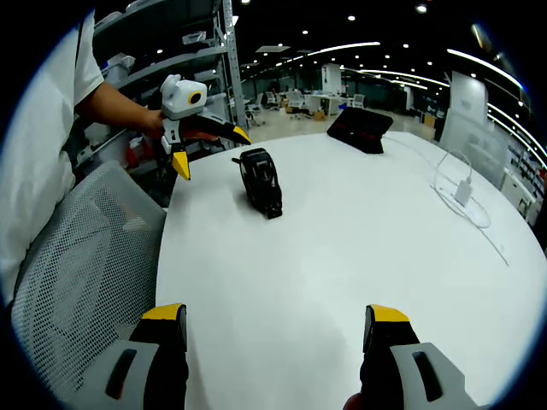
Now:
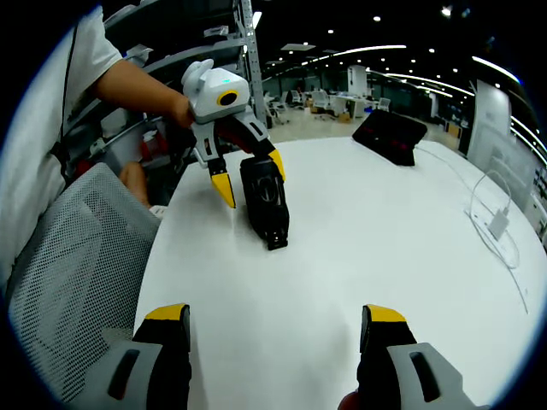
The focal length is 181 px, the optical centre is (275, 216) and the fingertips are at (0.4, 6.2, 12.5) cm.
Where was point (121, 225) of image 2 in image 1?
[132, 218]
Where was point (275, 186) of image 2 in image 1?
[270, 169]
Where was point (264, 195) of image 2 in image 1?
[263, 175]
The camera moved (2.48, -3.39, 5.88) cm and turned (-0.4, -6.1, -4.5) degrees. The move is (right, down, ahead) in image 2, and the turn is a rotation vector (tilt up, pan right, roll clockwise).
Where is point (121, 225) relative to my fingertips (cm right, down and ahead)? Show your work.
In image 1: (132, 218)
Lens distortion: too large to triangulate
Depth by eye ≈ 21.2 cm
Right of the camera ≈ -24.7 cm
Down from the camera ≈ 1.4 cm
From the fingertips = (right, down, depth) − fingertips = (-24.7, 1.4, 21.2) − (0.4, 6.2, 12.5) = (-25.1, -4.8, 8.7) cm
Between the fingers? no
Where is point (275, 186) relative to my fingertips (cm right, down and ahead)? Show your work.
In image 1: (270, 169)
Lens distortion: small
Without the rotation = (270, 169) rotated by (0.4, 6.1, 4.5) degrees = (293, 168)
Parallax in x = 293 − 275 = 18 px
Pixels from centre = 293 − 275 = 18 px
Depth = (focal length × move right − pixels from centre × move ahead) ÷ parallax = (181 × 2.48 − 18 × 5.88) ÷ 18 = (448.88 − 105.84) ÷ 18 = 343.04 ÷ 18 = 19.1 cm
Right of the camera = (x − centre x) × depth ÷ focal length = (275 − 275) × 19.1 ÷ 181 = 0.0 cm
Down from the camera = (y − centre y) × depth ÷ focal length = (186 − 216) × 19.1 ÷ 181 = -3.2 cm
From the fingertips = (right, down, depth) − fingertips = (0.0, -3.2, 19.1) − (0.4, 6.2, 12.5) = (-0.4, -9.4, 6.6) cm
Between the fingers? no
